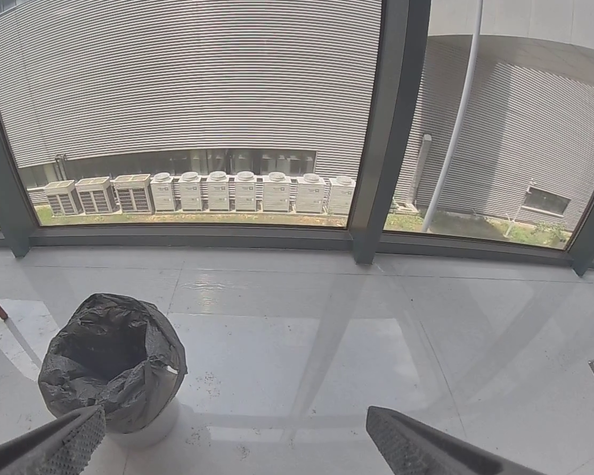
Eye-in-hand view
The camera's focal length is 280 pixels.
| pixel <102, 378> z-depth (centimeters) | 37 |
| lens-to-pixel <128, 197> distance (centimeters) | 95 |
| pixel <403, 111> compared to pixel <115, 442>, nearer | pixel <115, 442> |
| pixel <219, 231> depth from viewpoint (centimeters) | 102 |
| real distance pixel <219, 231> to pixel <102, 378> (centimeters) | 71 |
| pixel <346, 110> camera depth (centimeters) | 91 |
